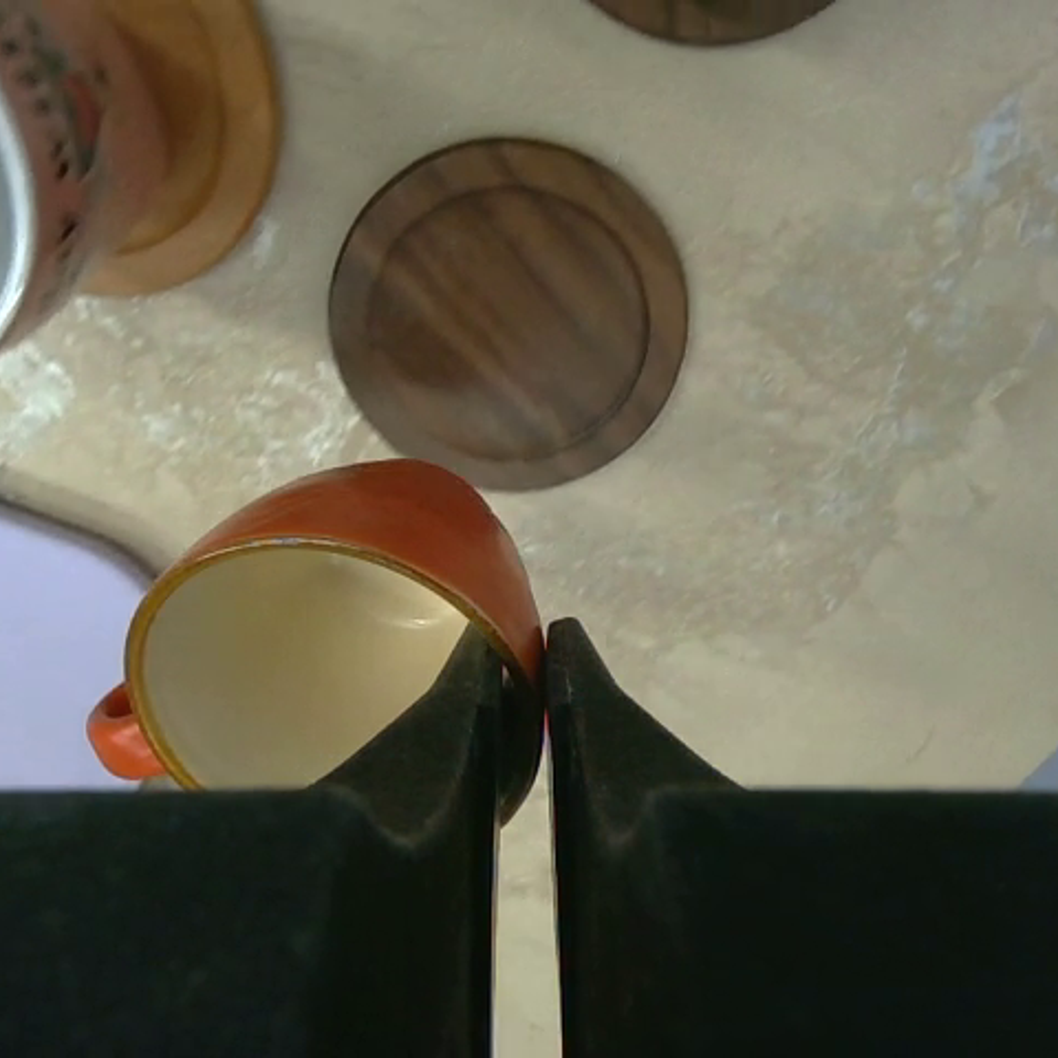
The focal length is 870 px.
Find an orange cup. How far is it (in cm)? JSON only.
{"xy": [320, 611], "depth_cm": 16.6}
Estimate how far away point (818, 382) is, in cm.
23.3
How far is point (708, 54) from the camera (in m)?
0.194
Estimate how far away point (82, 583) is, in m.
0.256
